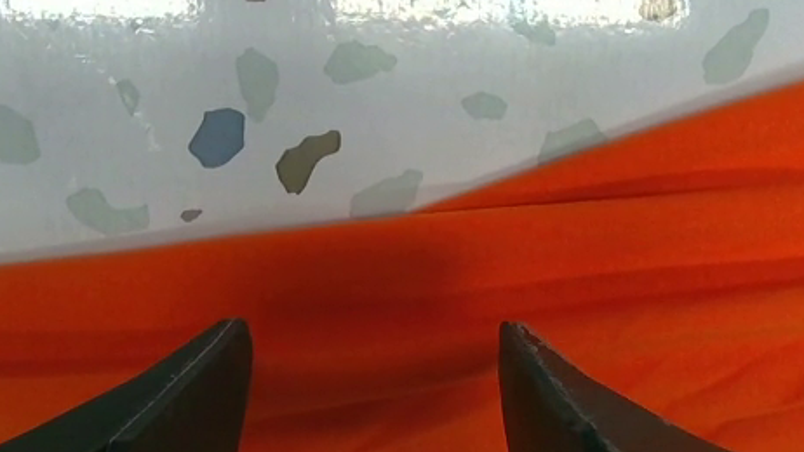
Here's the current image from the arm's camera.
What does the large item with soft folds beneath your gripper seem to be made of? Fabric
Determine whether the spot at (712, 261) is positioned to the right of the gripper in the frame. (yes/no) yes
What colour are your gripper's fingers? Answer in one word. Black
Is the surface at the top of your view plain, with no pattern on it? No, that surface has a pattern of irregular, pebble-like patches.
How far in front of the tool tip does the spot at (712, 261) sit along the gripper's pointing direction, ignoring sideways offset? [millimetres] 34 millimeters
